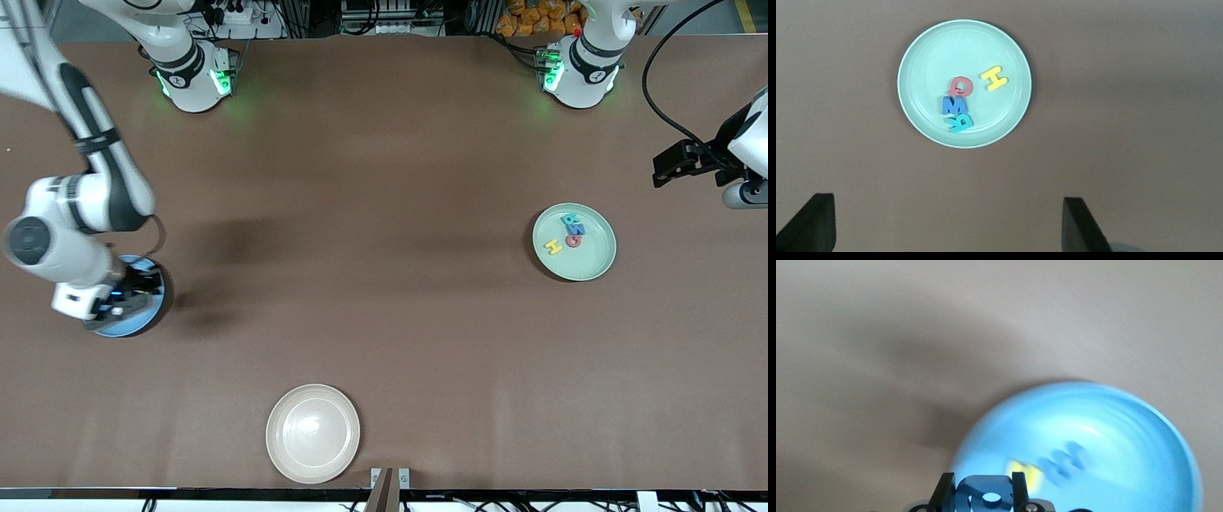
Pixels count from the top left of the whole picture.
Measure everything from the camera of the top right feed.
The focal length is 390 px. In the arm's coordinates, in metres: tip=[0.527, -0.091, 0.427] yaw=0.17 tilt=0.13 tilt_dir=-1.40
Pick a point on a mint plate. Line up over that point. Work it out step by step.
Mint plate: at (922, 61)
Going straight down, the gripper lands at: (966, 50)
Offset right in the picture ≈ -0.067 m
Offset up in the picture ≈ -0.015 m
Picture right, in the arm's axes = (cos(yaw), sin(yaw)) = (cos(0.17), sin(0.17)) = (0.986, 0.169)
Picture up, in the arm's axes = (-sin(yaw), cos(yaw)) = (-0.169, 0.986)
Move = offset right × picture right + offset up × picture up = -0.067 × (0.986, 0.169) + (-0.015) × (-0.169, 0.986) = (-0.064, -0.026) m
Goal = tip + move = (0.527, -0.091) + (-0.064, -0.026) = (0.463, -0.117) m
Length of the move = √((-0.064)² + (-0.026)²) = 0.069 m
Already lined up (within 0.02 m)? 0.069 ≥ 0.02, so no
